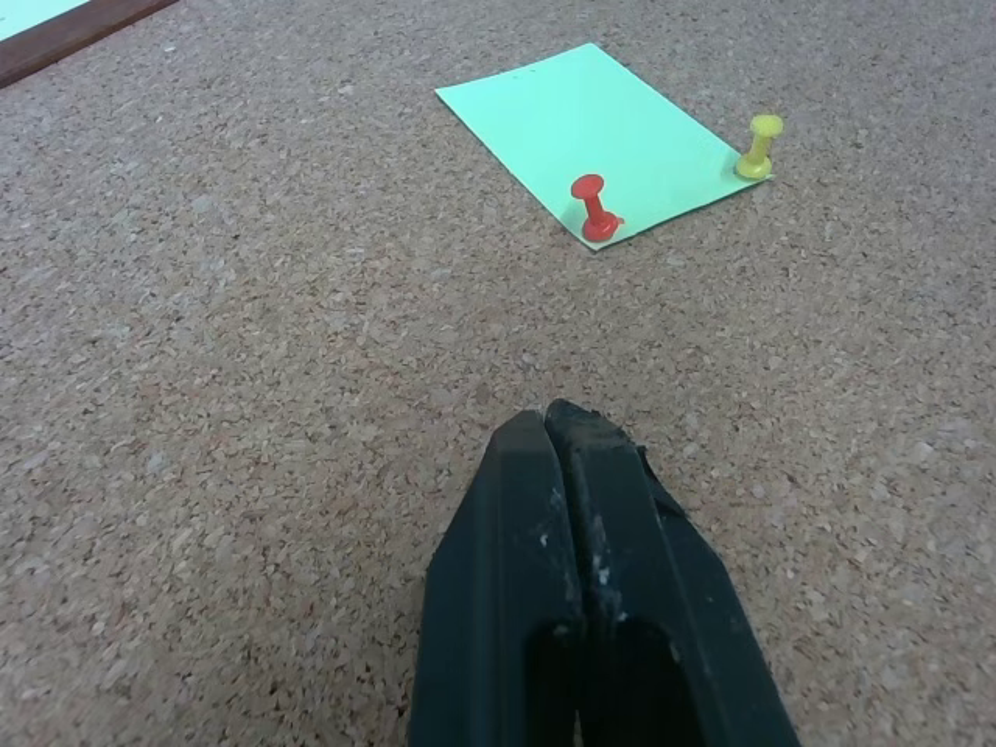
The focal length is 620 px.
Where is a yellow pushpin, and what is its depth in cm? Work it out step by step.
Location: (766, 125)
Opposite edges: (750, 177), (771, 114)
Size in the image = √((771 - 750)² + (177 - 114)²) = 66 px
Actual size ≈ 1.5 cm
Distance = focal length · actual size / size in the image = 620 · 1.5 / 66 = 14.1 cm
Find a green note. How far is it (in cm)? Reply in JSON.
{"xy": [565, 117], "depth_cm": 16.0}
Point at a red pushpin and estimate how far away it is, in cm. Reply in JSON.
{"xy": [599, 226], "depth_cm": 13.2}
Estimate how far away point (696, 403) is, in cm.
11.0
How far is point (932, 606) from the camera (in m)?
0.09
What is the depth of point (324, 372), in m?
0.11
